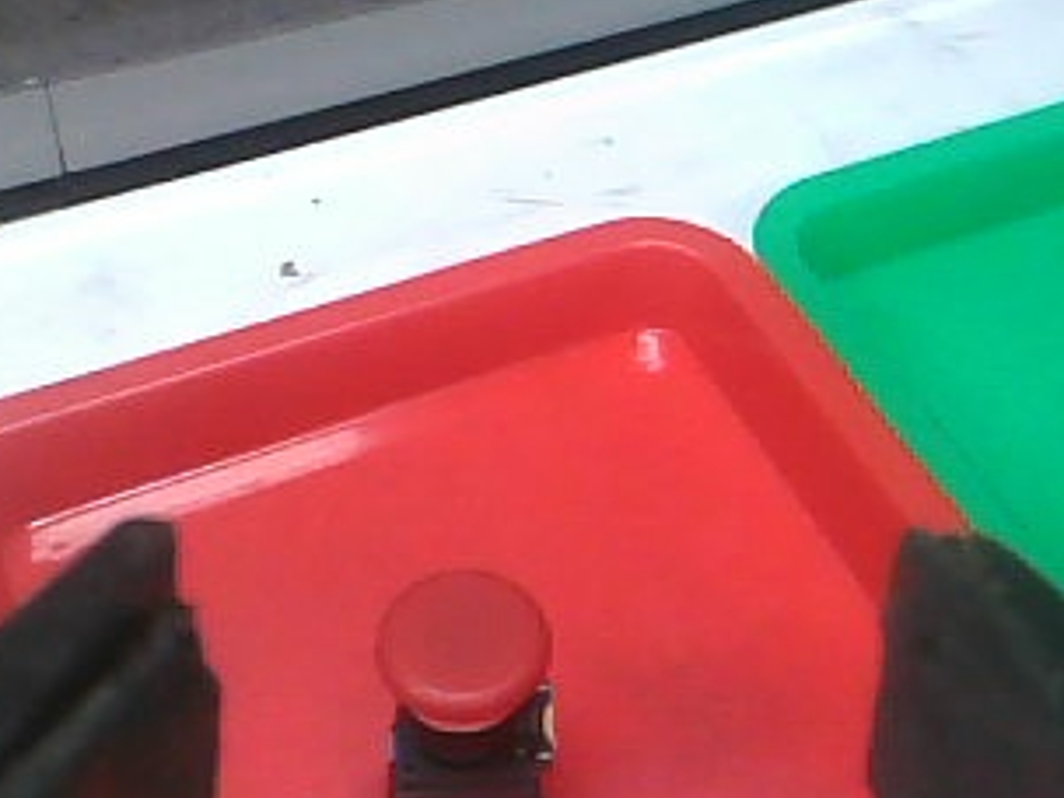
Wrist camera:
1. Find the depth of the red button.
0.375 metres.
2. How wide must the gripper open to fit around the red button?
0.036 metres.
